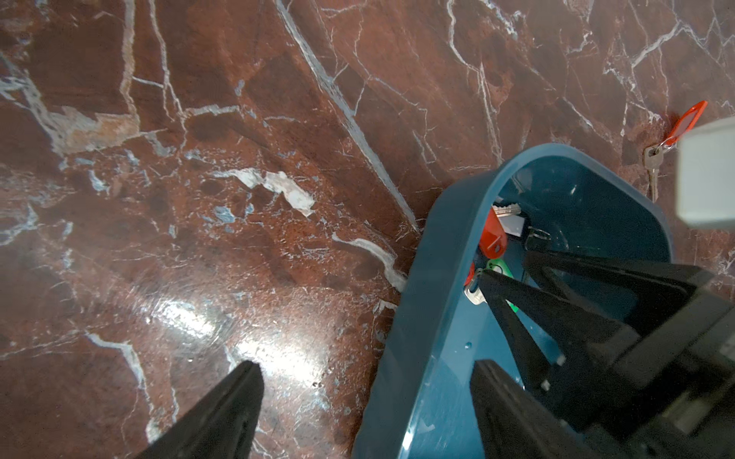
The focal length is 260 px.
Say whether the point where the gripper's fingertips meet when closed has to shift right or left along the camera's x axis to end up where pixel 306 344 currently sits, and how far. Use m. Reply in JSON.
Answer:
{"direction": "left", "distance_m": 0.038}

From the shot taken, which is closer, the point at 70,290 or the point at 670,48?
the point at 70,290

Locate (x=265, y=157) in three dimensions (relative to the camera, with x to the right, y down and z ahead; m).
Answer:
(-0.056, -0.038, 0.145)

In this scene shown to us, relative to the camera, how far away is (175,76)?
5.10 inches

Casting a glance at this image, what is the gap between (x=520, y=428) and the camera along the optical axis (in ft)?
0.216

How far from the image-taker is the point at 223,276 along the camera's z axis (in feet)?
0.471

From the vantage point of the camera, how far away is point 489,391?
0.271ft

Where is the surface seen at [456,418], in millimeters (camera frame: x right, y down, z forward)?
(69, 137, 198)

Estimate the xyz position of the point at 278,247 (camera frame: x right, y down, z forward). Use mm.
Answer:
(-51, 10, 151)

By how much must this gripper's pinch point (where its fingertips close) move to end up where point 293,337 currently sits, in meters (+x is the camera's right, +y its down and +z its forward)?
(-0.045, 0.012, 0.063)

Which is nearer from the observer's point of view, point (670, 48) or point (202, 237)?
point (202, 237)

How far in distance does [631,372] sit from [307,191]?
0.520 feet

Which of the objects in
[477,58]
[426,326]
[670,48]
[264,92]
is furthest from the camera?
[670,48]

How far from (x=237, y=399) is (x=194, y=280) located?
0.274ft

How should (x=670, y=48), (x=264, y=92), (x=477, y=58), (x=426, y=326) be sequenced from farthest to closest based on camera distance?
1. (x=670, y=48)
2. (x=477, y=58)
3. (x=264, y=92)
4. (x=426, y=326)

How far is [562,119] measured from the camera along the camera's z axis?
213mm

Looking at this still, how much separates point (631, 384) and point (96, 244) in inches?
9.07

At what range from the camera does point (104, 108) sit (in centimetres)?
12.2

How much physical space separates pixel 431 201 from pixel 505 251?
71mm

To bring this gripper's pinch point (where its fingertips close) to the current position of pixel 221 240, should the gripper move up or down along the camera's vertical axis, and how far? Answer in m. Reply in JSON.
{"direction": "up", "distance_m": 0.044}

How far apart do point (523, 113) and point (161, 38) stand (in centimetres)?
23.4

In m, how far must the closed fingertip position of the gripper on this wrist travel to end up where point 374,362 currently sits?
0.089

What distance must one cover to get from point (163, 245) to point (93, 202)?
0.034 metres

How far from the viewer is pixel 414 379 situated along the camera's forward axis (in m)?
0.116

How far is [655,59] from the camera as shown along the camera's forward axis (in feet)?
0.794

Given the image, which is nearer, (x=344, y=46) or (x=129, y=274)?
(x=129, y=274)

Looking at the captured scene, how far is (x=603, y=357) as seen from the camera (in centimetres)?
9.6
